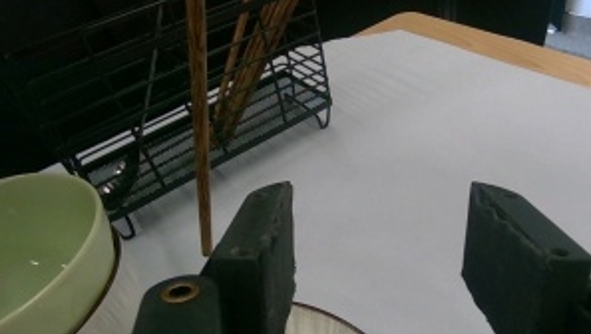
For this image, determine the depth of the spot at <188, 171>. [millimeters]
343 mm

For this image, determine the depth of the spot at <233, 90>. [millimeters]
343 mm

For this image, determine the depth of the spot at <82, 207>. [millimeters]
253 mm

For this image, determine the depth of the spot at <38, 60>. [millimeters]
974 mm

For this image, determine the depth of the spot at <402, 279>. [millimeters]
250 mm

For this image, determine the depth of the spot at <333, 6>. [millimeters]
1353 mm

